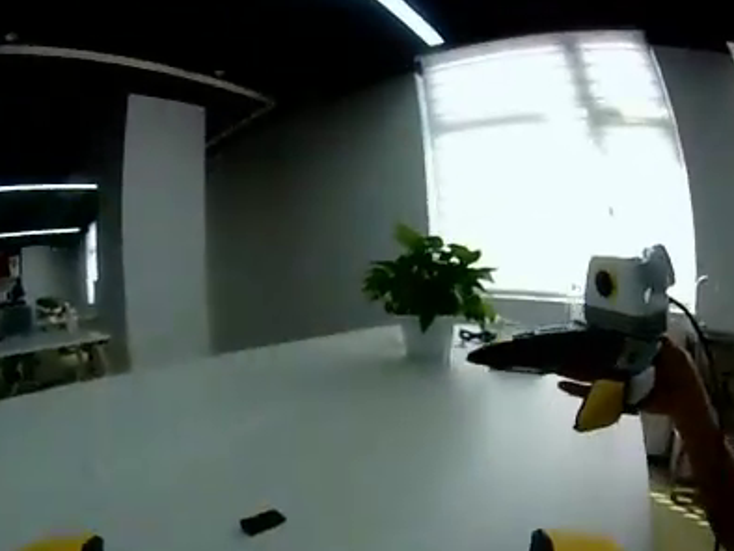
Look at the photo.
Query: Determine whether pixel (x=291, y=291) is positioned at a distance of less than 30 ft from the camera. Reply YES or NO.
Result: YES.
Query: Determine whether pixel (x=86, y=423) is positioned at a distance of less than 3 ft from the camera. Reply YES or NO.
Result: YES.
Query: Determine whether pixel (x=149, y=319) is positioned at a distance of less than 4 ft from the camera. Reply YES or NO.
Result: NO.
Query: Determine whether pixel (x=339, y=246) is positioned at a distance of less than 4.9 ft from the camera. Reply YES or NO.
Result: NO.
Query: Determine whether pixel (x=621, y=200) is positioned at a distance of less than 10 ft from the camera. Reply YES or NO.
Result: YES.
